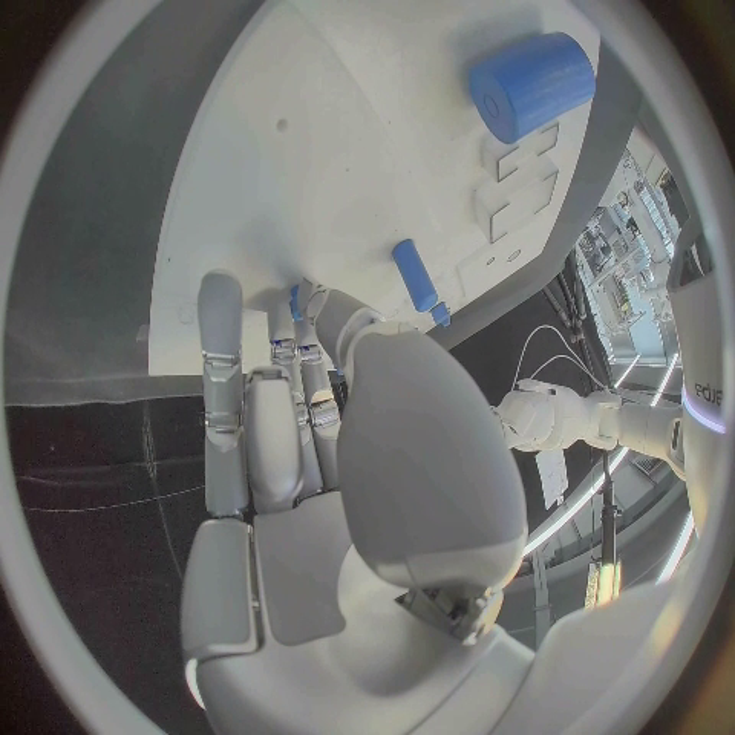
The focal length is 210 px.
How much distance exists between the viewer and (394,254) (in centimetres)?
13.4

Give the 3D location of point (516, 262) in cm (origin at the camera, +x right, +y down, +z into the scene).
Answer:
(24.0, -12.8, 24.8)

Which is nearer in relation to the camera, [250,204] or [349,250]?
[250,204]

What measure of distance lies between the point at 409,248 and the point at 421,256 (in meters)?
0.04

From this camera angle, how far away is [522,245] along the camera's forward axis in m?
0.21

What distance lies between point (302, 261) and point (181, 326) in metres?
0.10

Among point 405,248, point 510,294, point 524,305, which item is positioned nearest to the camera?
point 405,248

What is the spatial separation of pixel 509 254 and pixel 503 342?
0.56 m

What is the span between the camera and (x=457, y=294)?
0.887 ft

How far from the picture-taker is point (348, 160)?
0.255 ft

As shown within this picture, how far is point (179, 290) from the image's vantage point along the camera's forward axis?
91 millimetres

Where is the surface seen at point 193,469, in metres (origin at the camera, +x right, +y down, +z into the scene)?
(-0.553, 0.274, 0.524)

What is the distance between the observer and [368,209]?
10.6cm

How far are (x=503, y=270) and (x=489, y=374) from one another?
0.53 m

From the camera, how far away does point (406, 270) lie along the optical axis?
0.13 metres

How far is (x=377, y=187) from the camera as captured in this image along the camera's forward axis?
0.10 meters

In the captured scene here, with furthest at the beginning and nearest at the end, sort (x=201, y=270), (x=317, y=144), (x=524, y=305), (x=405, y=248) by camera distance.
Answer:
(x=524, y=305) > (x=405, y=248) > (x=201, y=270) > (x=317, y=144)

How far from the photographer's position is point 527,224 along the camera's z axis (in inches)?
6.46

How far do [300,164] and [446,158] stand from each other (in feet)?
0.26

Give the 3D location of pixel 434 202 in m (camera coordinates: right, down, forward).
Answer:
(0.049, -0.087, 0.116)

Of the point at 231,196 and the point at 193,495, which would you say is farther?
the point at 193,495

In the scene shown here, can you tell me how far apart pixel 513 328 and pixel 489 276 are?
52.8 centimetres

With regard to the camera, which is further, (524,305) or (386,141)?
(524,305)
